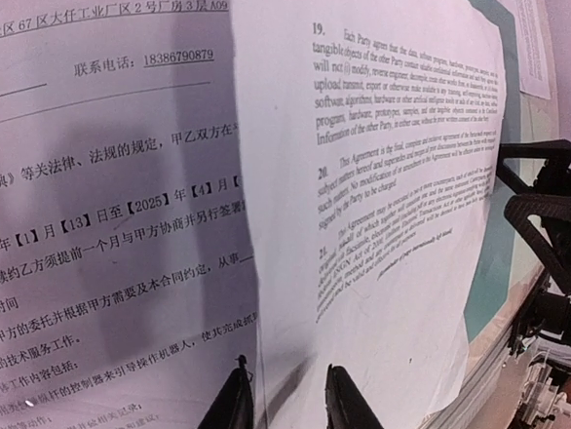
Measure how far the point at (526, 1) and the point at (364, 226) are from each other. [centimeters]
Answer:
43.2
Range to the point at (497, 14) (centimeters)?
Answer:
24.2
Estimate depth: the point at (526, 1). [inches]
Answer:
12.3
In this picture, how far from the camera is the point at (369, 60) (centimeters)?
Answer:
14.2
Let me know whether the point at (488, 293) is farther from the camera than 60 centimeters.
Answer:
No.
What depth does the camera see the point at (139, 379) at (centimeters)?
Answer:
10.5
